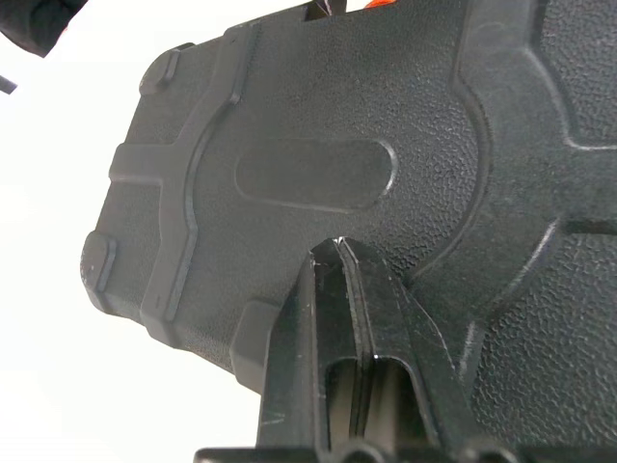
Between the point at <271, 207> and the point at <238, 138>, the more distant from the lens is the point at <238, 138>.
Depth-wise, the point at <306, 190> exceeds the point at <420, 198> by 23 millimeters.
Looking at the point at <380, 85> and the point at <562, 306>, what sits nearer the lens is the point at <562, 306>.
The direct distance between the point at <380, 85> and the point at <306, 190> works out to 39 millimeters.
